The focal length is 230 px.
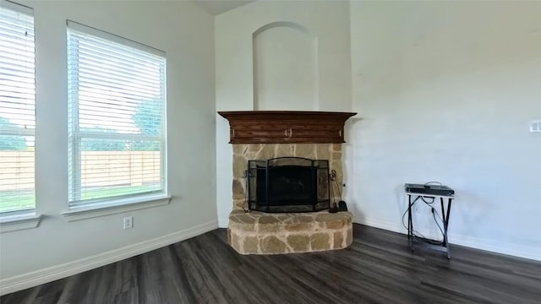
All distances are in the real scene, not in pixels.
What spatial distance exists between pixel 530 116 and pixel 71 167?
4.31 metres

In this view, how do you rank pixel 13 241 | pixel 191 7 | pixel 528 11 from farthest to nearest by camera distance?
pixel 191 7
pixel 528 11
pixel 13 241

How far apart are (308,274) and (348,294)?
0.39m

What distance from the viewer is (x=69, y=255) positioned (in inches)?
80.7

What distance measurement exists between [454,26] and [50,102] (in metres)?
4.09

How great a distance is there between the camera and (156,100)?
105 inches

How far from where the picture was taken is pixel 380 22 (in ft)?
10.4

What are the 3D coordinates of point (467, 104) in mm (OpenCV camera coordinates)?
(2161, -523, 2547)

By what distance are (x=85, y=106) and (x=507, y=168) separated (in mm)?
4158

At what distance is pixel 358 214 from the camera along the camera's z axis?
3389mm

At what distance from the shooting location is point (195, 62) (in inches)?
119

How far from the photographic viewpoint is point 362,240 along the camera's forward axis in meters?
2.77

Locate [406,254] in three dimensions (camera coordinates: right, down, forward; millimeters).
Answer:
(1393, 1055, 2389)

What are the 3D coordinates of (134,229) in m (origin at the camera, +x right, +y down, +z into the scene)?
(-1.44, 0.82, 2.46)

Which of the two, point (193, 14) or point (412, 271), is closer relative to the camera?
point (412, 271)

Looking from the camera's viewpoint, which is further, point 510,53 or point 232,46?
point 232,46

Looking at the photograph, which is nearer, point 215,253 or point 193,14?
point 215,253

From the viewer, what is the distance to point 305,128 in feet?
10.2

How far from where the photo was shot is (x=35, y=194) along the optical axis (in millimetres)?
1908

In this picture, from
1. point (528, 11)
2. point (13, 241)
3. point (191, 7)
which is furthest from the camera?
point (191, 7)

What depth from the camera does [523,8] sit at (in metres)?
2.23

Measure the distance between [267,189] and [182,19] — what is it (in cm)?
236

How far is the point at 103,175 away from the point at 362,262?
105 inches
